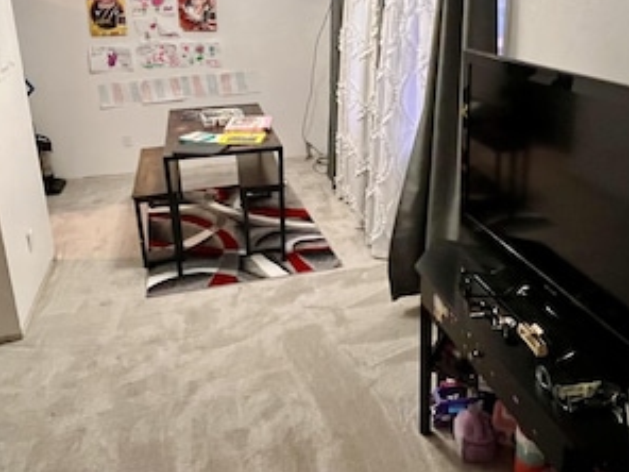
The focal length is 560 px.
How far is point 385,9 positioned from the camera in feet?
9.55

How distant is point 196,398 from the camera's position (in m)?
2.39

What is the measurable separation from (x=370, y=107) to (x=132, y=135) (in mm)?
2295

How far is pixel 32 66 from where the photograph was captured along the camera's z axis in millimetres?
4278

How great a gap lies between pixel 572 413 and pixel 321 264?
2.11 metres

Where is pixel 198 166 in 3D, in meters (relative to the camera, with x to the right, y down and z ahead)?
(-0.92, -0.58, 4.48)

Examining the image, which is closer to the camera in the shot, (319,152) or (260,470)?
(260,470)

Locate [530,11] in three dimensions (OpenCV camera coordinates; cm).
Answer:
(82, -86, 201)

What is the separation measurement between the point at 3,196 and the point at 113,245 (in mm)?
1060

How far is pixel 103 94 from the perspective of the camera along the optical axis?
4.50 meters

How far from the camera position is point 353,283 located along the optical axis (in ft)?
10.3

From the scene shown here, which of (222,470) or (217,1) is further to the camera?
(217,1)

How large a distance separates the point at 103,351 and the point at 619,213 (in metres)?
2.22

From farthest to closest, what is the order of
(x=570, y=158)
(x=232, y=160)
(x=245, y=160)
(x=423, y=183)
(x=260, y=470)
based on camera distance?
1. (x=232, y=160)
2. (x=245, y=160)
3. (x=423, y=183)
4. (x=260, y=470)
5. (x=570, y=158)

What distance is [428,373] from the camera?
6.82 feet

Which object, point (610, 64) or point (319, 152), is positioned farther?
point (319, 152)

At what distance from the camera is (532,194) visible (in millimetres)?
1647

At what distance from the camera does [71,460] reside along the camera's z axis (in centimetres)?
214

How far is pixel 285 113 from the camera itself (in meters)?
4.89

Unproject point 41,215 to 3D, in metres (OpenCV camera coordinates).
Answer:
(-1.56, -0.14, 3.27)

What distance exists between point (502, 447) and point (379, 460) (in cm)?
43

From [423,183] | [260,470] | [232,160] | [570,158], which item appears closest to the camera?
[570,158]

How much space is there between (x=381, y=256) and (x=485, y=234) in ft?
4.74
